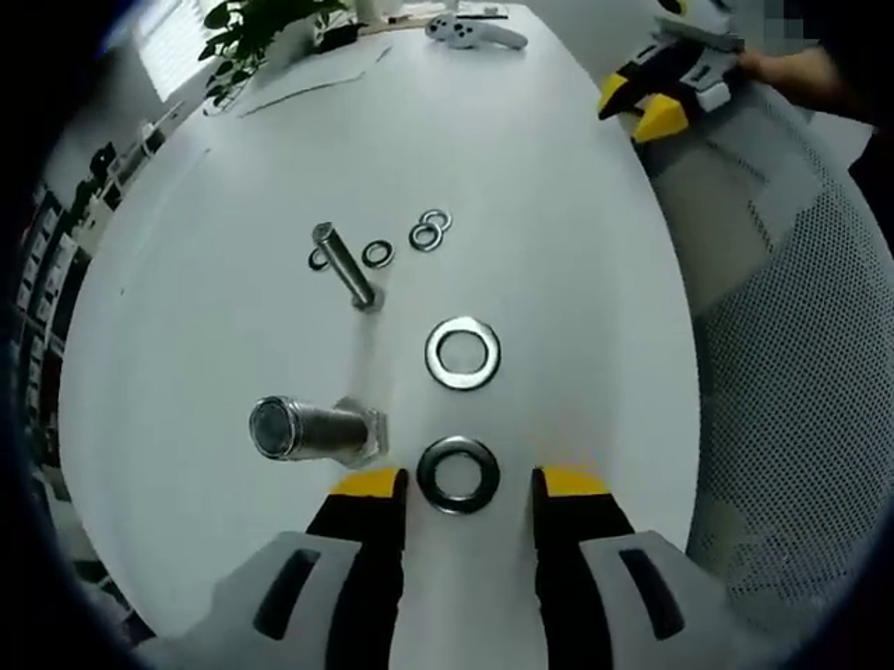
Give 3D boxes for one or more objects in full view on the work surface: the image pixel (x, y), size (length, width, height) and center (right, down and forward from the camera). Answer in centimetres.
1. metal bolt: [349, 433], [2.6, 2.5, 6.8], [-4.2, 3.6, 10.0] cm
2. metal bolt: [365, 296], [1.3, 1.0, 6.2], [-4.3, -2.7, 12.6] cm

